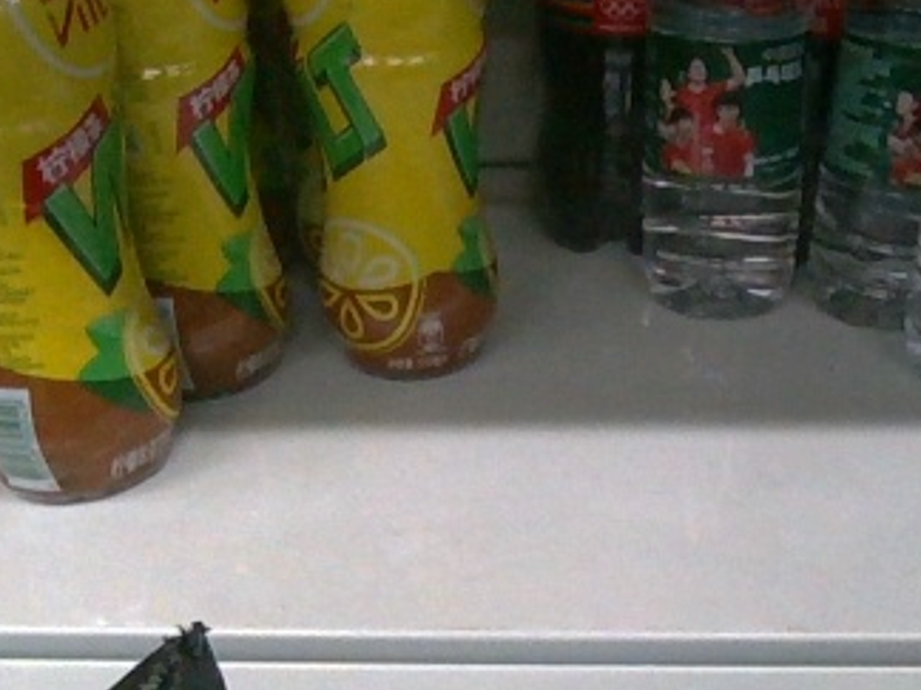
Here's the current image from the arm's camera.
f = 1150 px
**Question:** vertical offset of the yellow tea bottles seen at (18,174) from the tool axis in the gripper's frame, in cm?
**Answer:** The TCP, moving up or down in the gripper's frame to center on the yellow tea bottles seen at (18,174), needs to go 2.7 cm down.

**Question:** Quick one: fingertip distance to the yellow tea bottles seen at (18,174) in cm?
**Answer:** The Euclidean distance from the gripper fingertips to the yellow tea bottles seen at (18,174) is 27.5 cm.

